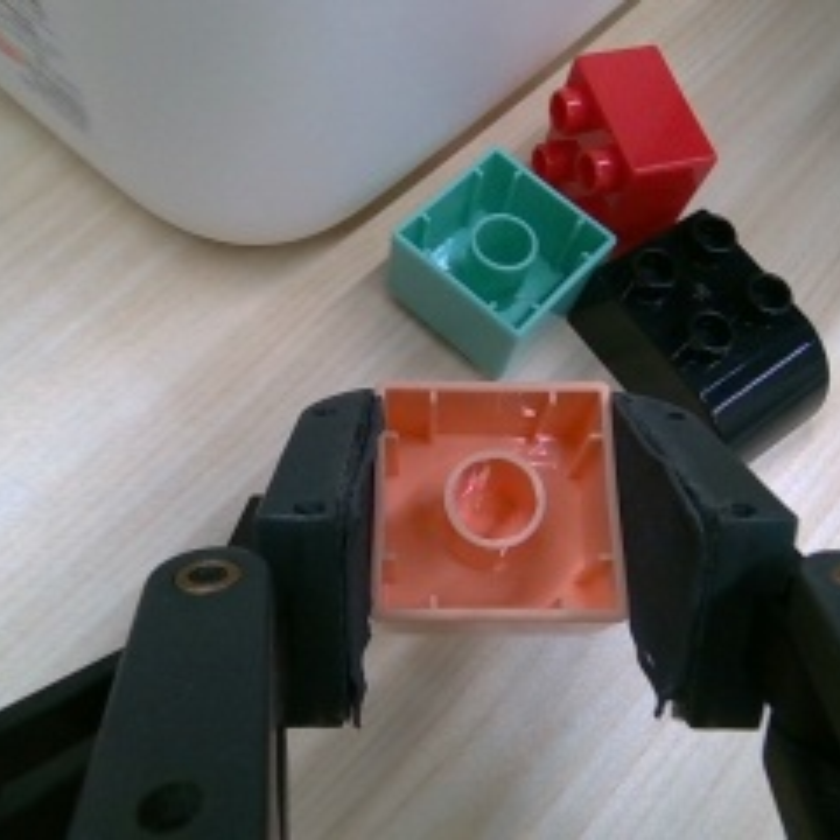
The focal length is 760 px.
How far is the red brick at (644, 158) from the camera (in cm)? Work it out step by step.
Real size: about 3.4 cm
Edges: (569, 82), (687, 201)
Size in the image = sqrt((687 - 569)^2 + (201 - 82)^2) = 168 px
Distance = focal length * real size / size in the image = 760 * 3.4 / 168 = 15.4 cm
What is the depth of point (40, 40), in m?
0.117
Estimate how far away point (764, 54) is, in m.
0.207
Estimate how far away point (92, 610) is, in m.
0.133
